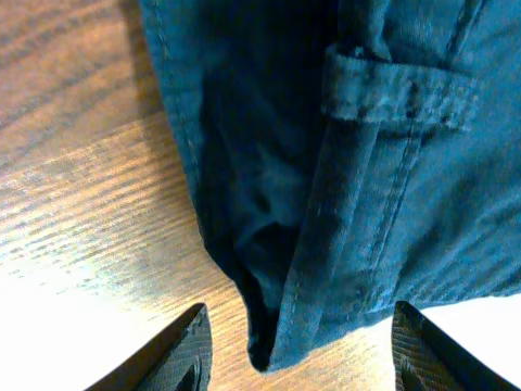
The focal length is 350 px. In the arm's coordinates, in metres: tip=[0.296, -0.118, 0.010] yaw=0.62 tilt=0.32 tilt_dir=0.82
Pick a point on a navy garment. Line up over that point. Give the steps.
Navy garment: at (413, 134)
Where the gripper would land: (289, 294)
Error right in the image ≈ 0.040 m
Error up in the image ≈ 0.045 m
Image right, in the arm's axes = (cos(yaw), sin(yaw)) = (cos(0.62), sin(0.62)) = (0.814, 0.581)
Image up, in the arm's axes = (-sin(yaw), cos(yaw)) = (-0.581, 0.814)
Move = error right · image right + error up · image up = 0.040 · (0.814, 0.581) + 0.045 · (-0.581, 0.814) = (0.006, 0.060) m
Target = tip + move = (0.296, -0.118) + (0.006, 0.060) = (0.302, -0.058) m
Distance to move = √(0.006² + 0.060²) = 0.060 m
Lined up before moving (within 0.02 m)? 0.060 ≥ 0.02, so no
